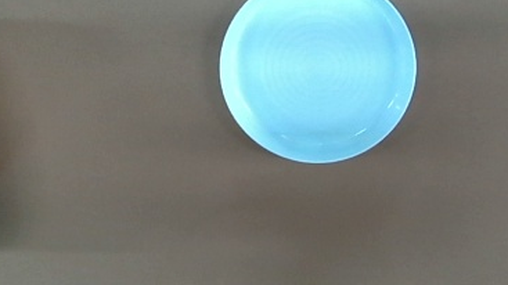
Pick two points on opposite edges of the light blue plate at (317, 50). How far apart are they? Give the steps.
True span ≈ 18.4 cm
Edge pixels: (220, 67), (415, 67)
Span in pixels = 415 - 220 = 195 px
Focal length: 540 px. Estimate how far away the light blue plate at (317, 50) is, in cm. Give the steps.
Depth = focal length × true span / span in pixels = 540 × 18.4 / 195 = 51.0 cm
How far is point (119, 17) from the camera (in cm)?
51.0
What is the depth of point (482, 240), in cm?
58.3
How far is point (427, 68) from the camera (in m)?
0.52
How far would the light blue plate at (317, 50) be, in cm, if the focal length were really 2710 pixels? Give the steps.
Depth = focal length × true span / span in pixels = 2710 × 18.4 / 195 = 255.7 cm
